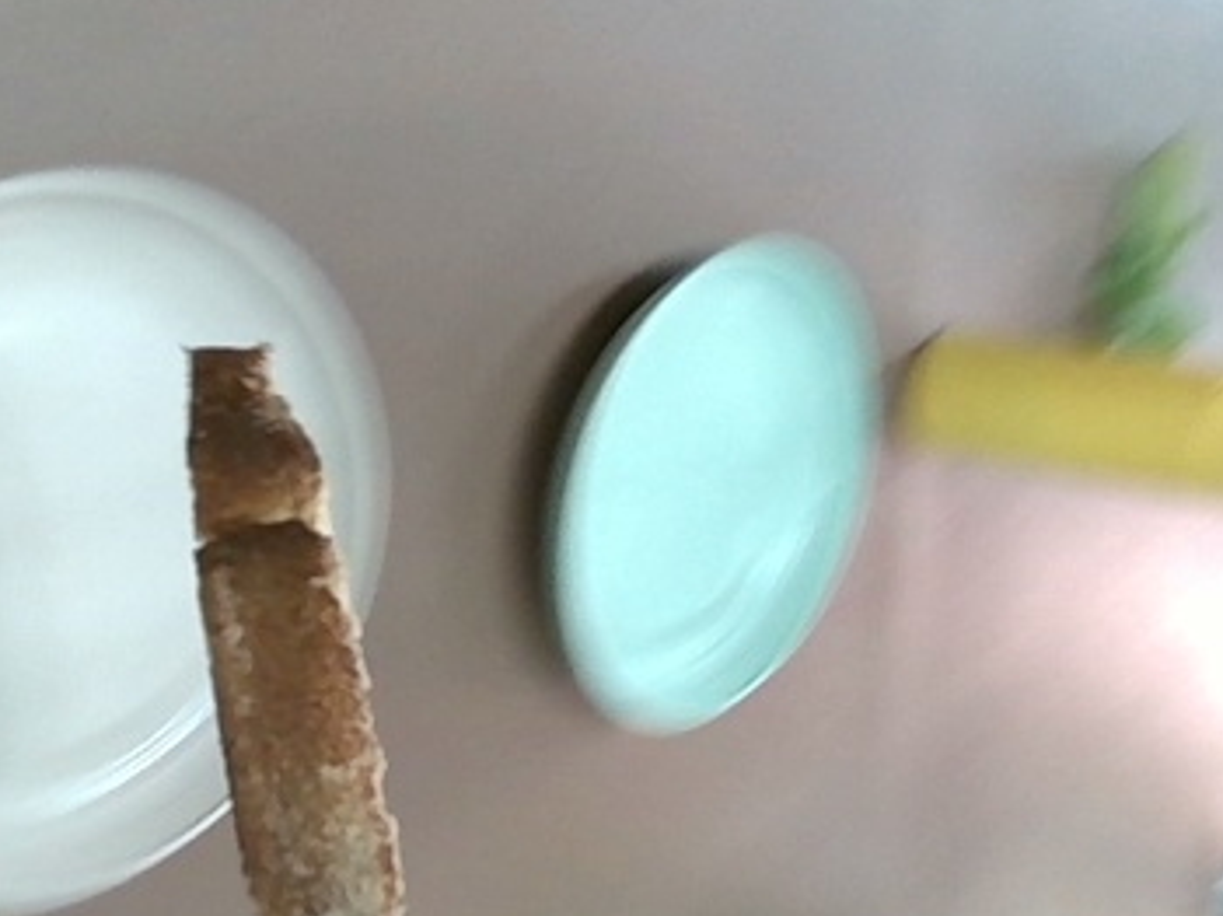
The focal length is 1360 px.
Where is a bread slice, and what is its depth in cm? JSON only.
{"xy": [316, 830], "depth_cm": 14.7}
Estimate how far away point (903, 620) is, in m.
0.761
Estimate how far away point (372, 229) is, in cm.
44.0
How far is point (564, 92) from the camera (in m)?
0.490
